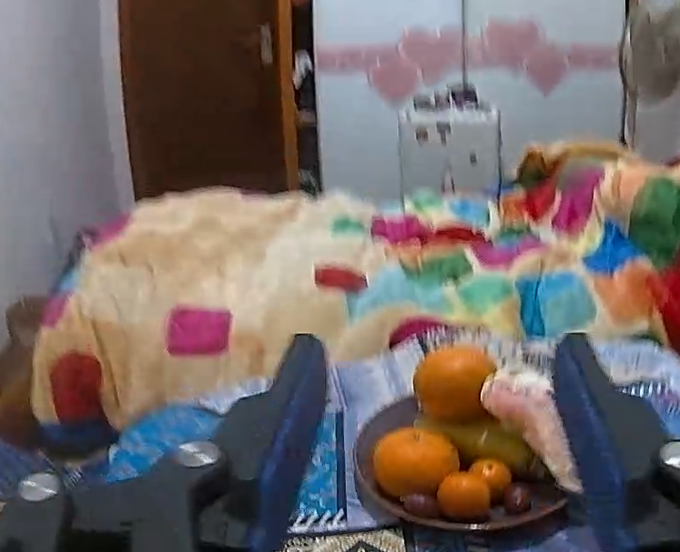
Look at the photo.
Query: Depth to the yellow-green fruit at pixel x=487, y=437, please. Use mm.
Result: 407 millimetres
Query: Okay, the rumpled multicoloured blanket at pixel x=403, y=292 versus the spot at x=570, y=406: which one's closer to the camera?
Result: The spot at x=570, y=406
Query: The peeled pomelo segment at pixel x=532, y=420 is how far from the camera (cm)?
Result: 37.7 centimetres
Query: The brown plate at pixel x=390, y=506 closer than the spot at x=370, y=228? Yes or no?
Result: Yes
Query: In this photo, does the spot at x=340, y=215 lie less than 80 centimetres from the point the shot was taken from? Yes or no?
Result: No
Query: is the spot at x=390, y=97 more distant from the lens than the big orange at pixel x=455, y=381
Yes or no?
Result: Yes
